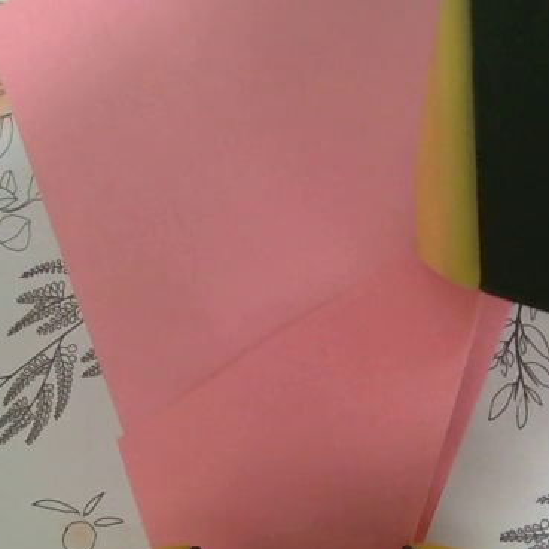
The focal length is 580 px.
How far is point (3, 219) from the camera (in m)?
0.139
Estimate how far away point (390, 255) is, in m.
0.117
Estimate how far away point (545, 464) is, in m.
0.112
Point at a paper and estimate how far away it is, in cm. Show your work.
Position in the image: (228, 192)
Endpoints: (105, 369), (481, 299)
Apparent span = √((481 − 105)² + (369 − 299)²) = 382 px
Physical span ≈ 8.2 cm
Distance from the camera = focal length × physical span ÷ apparent span = 580 × 8.2 ÷ 382 = 12.5 cm
